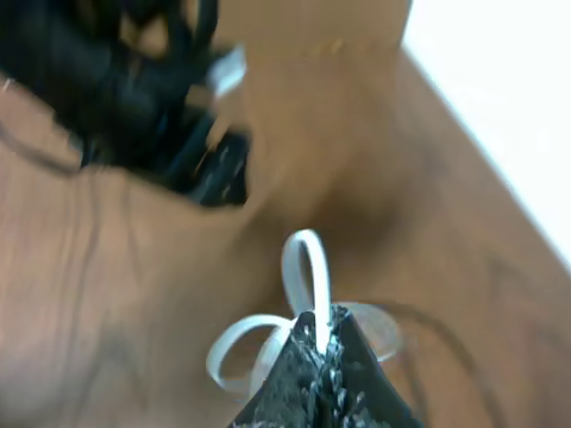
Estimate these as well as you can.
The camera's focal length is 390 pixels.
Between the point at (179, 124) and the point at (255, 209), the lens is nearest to the point at (179, 124).
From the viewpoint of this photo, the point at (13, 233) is 52.6 centimetres away.
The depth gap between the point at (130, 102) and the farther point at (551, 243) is 25.5 centimetres.
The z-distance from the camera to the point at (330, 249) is 49.7 centimetres.
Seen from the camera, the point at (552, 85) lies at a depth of 44.6 centimetres.
